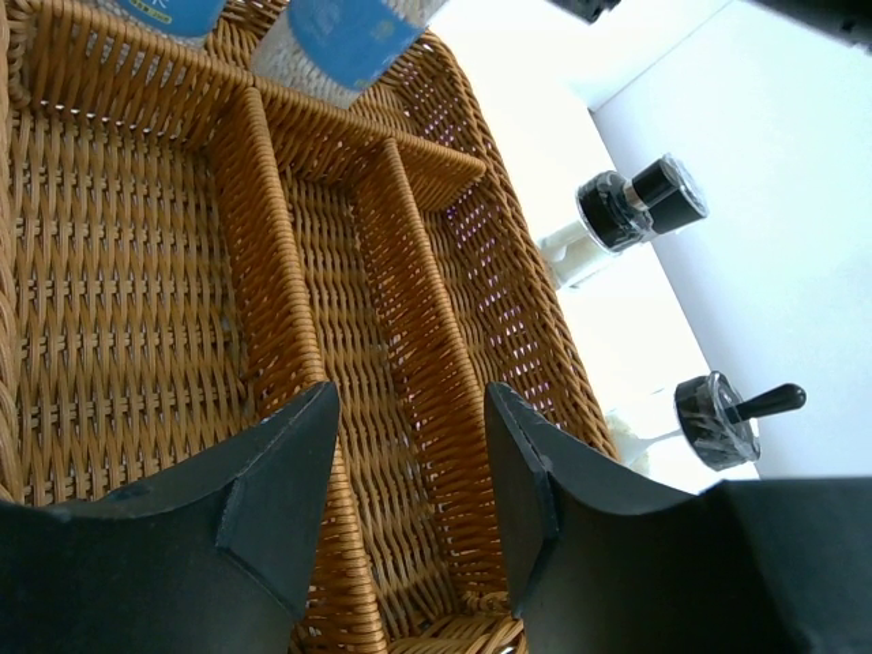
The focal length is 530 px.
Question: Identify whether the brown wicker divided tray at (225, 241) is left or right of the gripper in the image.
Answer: left

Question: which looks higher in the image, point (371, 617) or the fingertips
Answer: the fingertips

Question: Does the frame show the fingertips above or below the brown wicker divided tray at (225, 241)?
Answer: below

